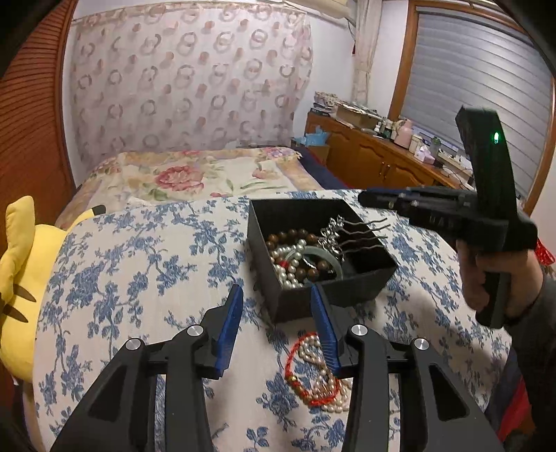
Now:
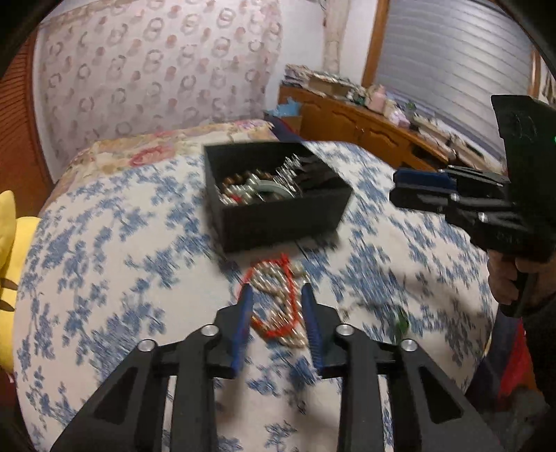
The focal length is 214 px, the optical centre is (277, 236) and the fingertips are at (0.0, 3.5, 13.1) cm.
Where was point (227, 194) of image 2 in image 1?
[274, 257]
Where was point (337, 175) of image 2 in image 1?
[381, 245]
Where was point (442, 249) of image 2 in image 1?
[463, 310]
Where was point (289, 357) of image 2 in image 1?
[327, 420]
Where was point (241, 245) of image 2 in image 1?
[289, 315]
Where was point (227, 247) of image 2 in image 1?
[276, 317]
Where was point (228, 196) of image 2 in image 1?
[276, 260]
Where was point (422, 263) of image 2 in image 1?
[445, 327]
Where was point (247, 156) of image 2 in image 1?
[293, 214]
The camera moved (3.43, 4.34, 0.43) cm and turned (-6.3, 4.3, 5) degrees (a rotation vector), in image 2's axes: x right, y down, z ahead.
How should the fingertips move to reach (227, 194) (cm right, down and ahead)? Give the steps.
In image 1: (274, 257)
Lens distortion: small
Without the rotation = (274, 257) rotated by (6.3, -4.3, -5) degrees = (259, 234)
Shift in y = 234 - 194 = 40 px
Pixels from centre = 234 - 236 = -2 px
Depth = (focal length * move down - pixels from centre * move ahead) / shift = (214 * 4.34 - (-2) * 0.43) / 40 = (928.76 - (-0.86)) / 40 = 929.62 / 40 = 23.2 cm
Right of the camera: about -5.7 cm
Down from the camera: about -4.8 cm
Offset = (right, down, depth) - fingertips = (-5.7, -4.8, 23.2) - (0.0, 3.5, 13.1) = (-5.7, -8.3, 10.1) cm
Between the fingers? no
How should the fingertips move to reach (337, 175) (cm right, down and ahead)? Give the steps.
In image 1: (381, 245)
Lens distortion: too large to triangulate
Estimated depth: about 21.2 cm
Right of the camera: about 6.2 cm
Down from the camera: about -6.5 cm
Offset = (right, down, depth) - fingertips = (6.2, -6.5, 21.2) - (0.0, 3.5, 13.1) = (6.2, -10.0, 8.1) cm
Between the fingers? no
